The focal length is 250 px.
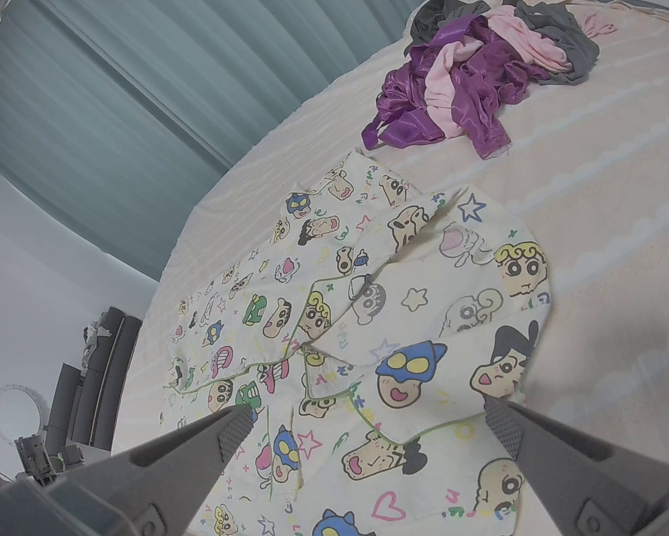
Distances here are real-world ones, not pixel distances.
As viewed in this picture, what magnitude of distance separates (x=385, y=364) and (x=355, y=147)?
15.03 inches

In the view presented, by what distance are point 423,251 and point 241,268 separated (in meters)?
0.331

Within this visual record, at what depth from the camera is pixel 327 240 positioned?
30.5 centimetres

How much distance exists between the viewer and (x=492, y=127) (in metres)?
0.211

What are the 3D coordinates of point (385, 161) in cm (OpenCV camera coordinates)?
(6.9, -15.1, 33.3)

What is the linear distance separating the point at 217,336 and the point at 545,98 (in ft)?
1.911

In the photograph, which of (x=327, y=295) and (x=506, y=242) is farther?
(x=327, y=295)

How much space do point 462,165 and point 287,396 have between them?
0.301 m

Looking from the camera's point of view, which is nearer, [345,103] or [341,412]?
[341,412]

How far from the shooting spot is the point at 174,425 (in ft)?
1.093

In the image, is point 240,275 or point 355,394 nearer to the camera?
point 355,394

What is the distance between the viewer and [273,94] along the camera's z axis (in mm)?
1264

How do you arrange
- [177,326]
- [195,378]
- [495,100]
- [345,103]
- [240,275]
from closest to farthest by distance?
[495,100] < [195,378] < [240,275] < [177,326] < [345,103]

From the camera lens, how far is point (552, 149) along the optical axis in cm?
17.6

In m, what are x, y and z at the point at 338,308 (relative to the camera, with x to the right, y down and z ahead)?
(0.004, 0.040, 0.243)

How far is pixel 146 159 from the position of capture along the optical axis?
1425 millimetres

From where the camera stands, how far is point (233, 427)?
7.8cm

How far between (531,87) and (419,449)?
44.1 cm

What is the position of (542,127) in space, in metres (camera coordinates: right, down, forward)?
(0.221, -0.159, 0.195)

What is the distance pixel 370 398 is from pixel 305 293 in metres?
0.152

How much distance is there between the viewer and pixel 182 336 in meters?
0.474

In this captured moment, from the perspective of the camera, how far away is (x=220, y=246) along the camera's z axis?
2.039 feet

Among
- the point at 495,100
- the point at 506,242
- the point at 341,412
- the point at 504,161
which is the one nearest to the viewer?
the point at 506,242
